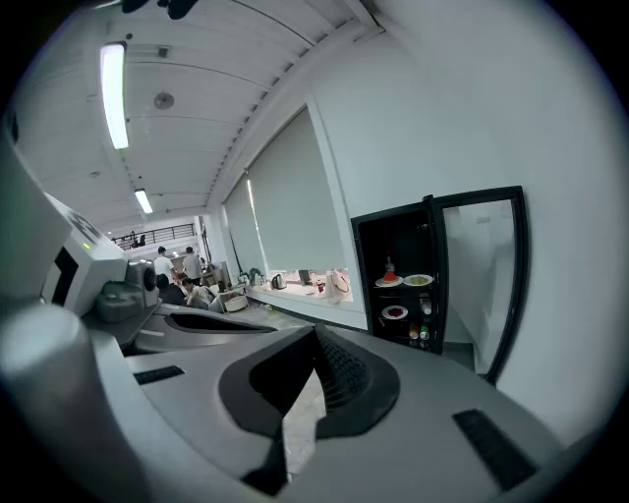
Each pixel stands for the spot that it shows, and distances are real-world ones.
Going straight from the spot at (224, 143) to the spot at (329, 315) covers three hundred six centimetres.
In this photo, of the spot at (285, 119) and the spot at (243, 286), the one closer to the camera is the spot at (285, 119).
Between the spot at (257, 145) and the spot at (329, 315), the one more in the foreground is the spot at (329, 315).
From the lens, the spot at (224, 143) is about one hundred ninety-five centimetres away.
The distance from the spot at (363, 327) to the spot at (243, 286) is two hundred forty-nine centimetres.
